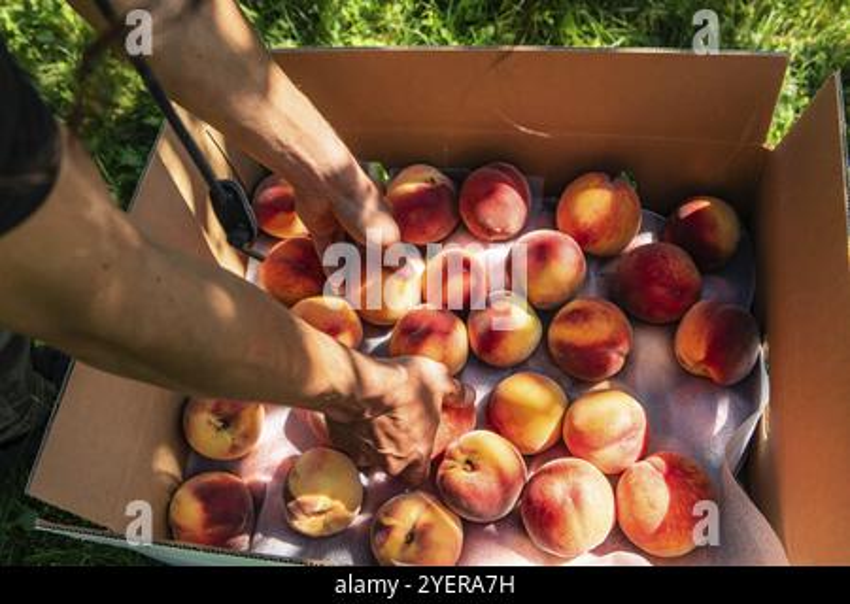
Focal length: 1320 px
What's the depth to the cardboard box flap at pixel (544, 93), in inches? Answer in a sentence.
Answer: The cardboard box flap at pixel (544, 93) has a depth from the camera of 42.8 in.
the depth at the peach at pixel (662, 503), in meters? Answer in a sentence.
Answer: The peach at pixel (662, 503) appears at a camera distance of 0.990 m.
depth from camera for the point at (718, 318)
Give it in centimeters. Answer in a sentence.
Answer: The point at (718, 318) is at a depth of 105.0 cm.
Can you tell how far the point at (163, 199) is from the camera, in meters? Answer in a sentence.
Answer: The distance from the camera to the point at (163, 199) is 1.041 m.
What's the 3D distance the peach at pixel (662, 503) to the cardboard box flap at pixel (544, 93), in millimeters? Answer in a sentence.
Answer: Going straight from the peach at pixel (662, 503) to the cardboard box flap at pixel (544, 93) covers 346 mm.
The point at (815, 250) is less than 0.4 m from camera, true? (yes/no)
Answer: No
